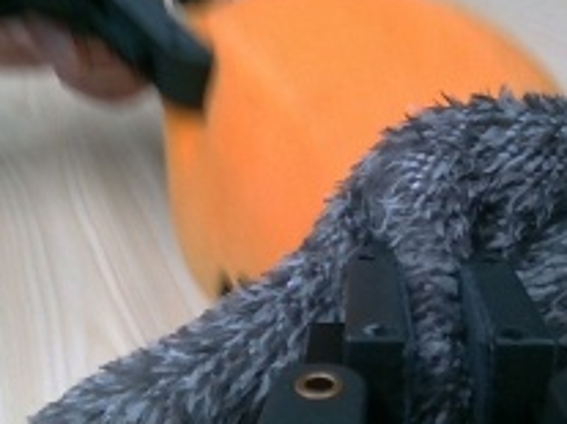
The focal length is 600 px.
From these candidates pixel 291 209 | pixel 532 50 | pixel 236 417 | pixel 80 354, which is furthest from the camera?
pixel 532 50

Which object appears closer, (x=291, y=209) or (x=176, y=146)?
(x=291, y=209)

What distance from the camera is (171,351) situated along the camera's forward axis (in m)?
0.09

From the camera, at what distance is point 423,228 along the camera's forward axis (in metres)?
0.09

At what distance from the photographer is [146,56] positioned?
0.556 ft

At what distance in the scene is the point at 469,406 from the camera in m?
0.08

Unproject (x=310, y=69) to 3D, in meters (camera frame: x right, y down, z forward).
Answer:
(0.007, -0.032, 0.138)

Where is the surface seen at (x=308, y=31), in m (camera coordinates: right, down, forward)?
(0.007, -0.044, 0.149)

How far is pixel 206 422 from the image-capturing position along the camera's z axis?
8.1 centimetres

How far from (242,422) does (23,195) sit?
277 millimetres

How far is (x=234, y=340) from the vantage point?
0.279 ft

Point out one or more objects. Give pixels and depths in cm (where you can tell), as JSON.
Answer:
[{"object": "ball", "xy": [305, 110], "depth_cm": 13.2}, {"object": "cloth", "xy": [510, 176]}]

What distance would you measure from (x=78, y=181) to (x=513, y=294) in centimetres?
28.3

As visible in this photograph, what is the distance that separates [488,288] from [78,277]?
220 mm

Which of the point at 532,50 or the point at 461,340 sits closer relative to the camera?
the point at 461,340

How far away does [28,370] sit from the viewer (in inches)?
9.14

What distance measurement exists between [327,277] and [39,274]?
8.42 inches

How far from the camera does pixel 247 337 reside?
0.09 m
